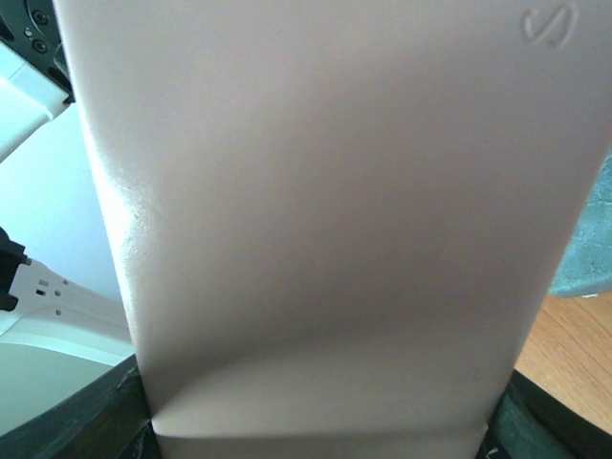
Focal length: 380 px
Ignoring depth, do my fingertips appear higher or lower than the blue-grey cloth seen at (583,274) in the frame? lower
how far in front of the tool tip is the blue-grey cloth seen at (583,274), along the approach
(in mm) 114 mm
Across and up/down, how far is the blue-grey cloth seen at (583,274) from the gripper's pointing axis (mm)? 162 mm right and 53 mm down
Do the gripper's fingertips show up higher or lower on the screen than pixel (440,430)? higher
